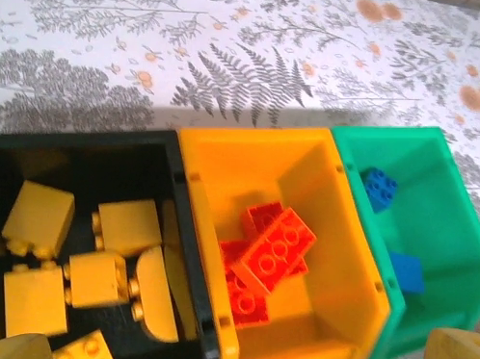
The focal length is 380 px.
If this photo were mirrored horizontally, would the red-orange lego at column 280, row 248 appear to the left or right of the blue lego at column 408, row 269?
Right
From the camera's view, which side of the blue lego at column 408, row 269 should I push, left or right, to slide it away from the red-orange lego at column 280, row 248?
Left
